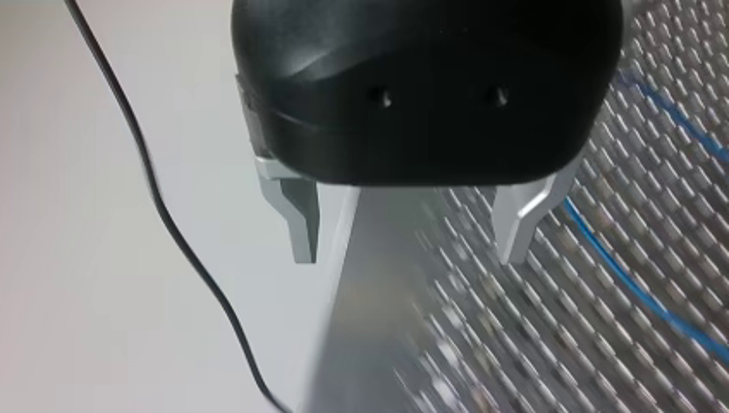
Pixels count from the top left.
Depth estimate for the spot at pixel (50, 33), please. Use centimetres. approx. 40.3 centimetres
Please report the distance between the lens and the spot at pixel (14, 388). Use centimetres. approx. 29.1 centimetres
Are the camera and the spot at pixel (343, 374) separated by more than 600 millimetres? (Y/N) N
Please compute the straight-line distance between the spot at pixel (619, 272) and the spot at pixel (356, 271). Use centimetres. approx. 15.5 centimetres
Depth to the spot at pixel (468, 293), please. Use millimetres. approx. 306 millimetres
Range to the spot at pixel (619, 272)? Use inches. approx. 12.1 inches
